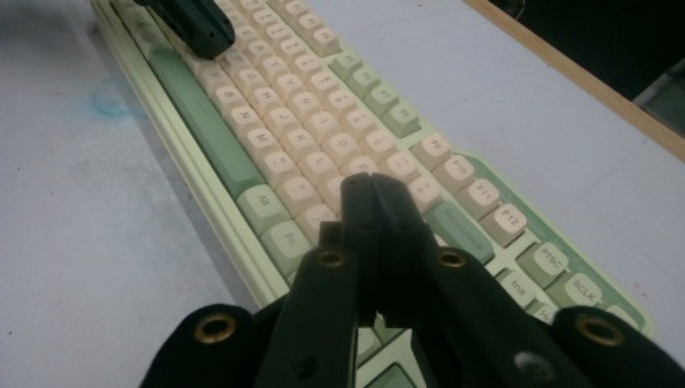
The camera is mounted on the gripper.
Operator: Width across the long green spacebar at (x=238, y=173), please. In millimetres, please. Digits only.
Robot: 17
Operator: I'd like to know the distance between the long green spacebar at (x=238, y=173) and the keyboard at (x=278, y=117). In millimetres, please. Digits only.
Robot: 45
